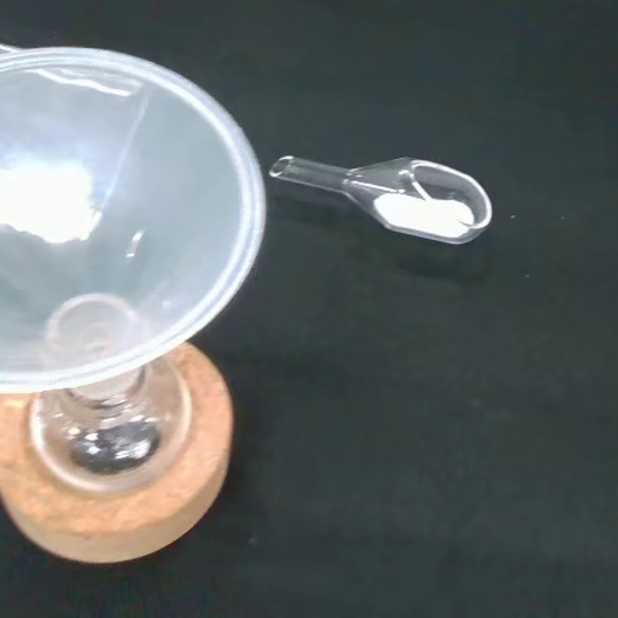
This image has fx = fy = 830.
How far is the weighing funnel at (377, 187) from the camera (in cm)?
40.8
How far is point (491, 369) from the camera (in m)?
0.368
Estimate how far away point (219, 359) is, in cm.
34.4
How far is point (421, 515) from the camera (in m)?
0.327
